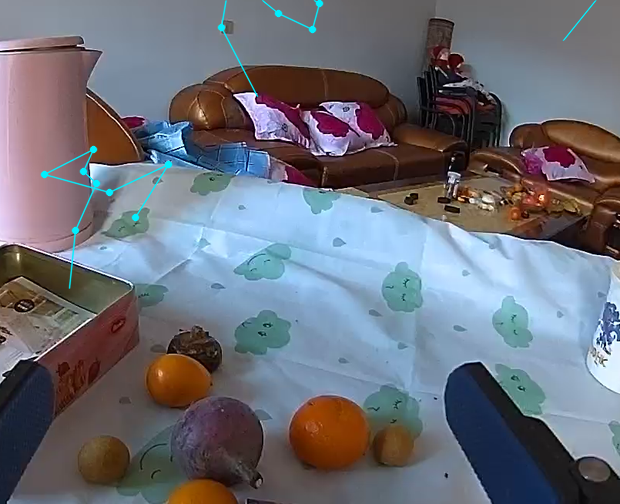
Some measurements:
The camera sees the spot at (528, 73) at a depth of 12.5 feet.
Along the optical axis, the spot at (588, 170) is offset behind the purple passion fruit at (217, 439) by 9.4 feet.
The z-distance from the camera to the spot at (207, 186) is 1.8 feet.
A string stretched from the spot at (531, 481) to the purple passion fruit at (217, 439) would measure 0.6 feet.
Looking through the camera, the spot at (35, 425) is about 0.3 feet away.
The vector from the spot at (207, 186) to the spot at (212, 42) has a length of 8.6 feet.
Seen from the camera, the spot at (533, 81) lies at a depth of 12.5 feet.
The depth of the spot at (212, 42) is 9.1 feet.
